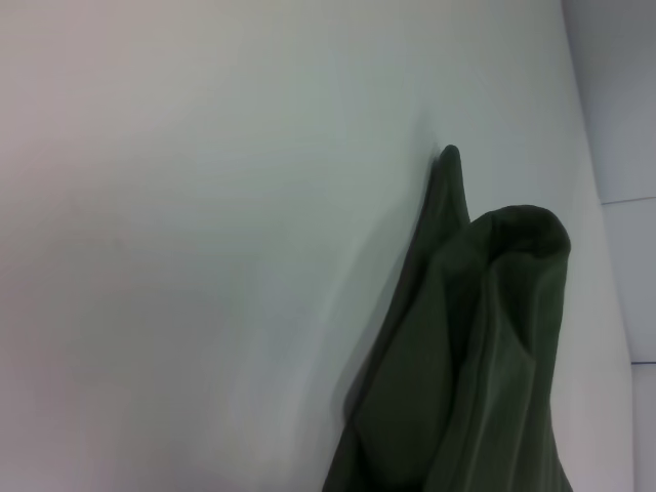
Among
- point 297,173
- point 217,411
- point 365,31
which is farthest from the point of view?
point 365,31

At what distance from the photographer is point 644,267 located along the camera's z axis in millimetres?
1044

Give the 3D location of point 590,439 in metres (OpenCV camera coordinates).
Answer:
(0.283, 0.199, 0.661)

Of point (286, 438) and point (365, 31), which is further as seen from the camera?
point (365, 31)

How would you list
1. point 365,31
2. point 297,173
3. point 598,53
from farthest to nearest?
point 598,53, point 365,31, point 297,173

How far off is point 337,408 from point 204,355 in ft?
0.228

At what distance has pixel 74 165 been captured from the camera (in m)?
0.126

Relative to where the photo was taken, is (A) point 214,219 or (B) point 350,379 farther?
(B) point 350,379

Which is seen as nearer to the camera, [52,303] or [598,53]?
[52,303]

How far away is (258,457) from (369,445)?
6.1 cm

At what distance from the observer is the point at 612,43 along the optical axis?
83.9 centimetres

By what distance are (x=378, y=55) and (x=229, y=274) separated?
0.147m

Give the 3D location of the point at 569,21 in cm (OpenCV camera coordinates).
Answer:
(33.1, -30.6, 84.1)

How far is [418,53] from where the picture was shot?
0.318 metres

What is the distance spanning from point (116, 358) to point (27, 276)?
2.6 centimetres

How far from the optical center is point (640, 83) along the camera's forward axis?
2.819 feet

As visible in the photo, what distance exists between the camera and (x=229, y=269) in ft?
0.543

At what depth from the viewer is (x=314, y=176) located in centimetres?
21.0

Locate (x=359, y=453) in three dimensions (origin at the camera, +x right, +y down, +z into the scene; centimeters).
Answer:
(1.3, 7.0, 21.5)

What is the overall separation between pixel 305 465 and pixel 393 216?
4.59 inches

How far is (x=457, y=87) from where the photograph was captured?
0.374 m

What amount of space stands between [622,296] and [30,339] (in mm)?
1144

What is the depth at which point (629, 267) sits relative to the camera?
105.3 centimetres
